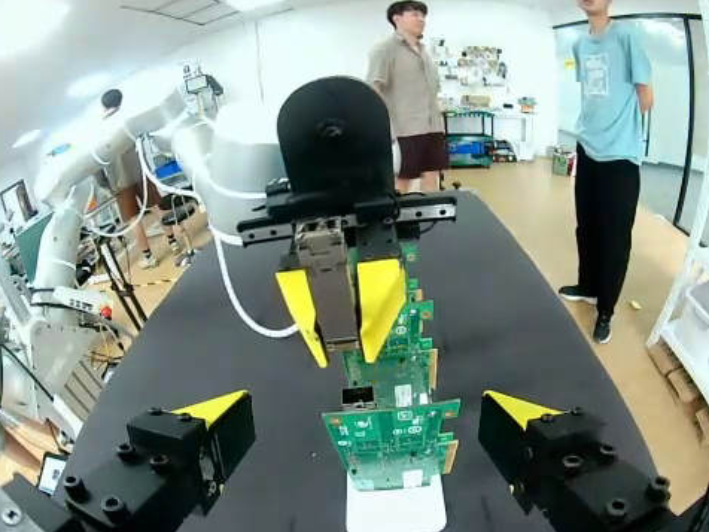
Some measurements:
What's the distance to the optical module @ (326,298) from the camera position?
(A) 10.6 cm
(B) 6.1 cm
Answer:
A
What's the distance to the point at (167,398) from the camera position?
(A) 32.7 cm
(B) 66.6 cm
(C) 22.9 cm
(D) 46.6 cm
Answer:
A
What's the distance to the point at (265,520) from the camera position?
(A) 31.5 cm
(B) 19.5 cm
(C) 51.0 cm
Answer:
B
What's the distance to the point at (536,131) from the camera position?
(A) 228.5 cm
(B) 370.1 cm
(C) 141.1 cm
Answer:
B
